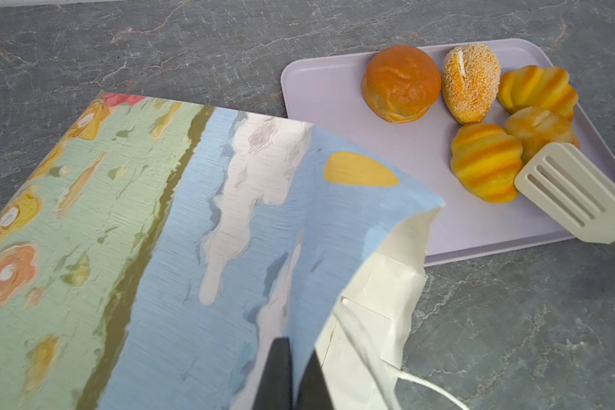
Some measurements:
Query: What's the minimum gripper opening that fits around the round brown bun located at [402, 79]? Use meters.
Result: 0.088 m
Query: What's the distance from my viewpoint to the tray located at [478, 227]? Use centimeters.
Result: 32.6 cm
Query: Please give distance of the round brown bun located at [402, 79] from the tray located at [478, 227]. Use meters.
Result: 0.177 m
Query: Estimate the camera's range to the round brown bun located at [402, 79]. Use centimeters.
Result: 34.5 cm
